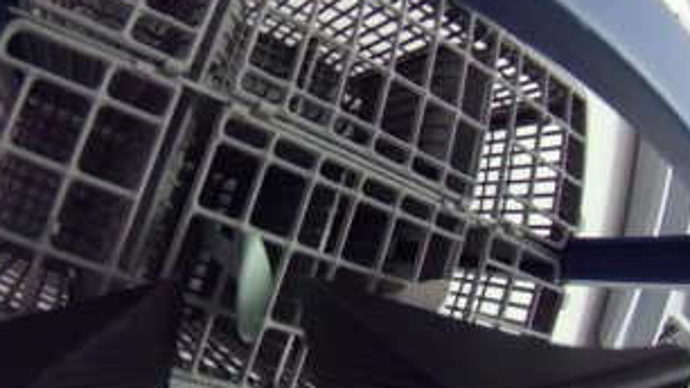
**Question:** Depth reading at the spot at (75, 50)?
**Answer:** 10.6 centimetres

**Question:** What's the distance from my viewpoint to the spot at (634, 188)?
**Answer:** 44.6 centimetres

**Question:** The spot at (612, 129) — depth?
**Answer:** 43.9 centimetres

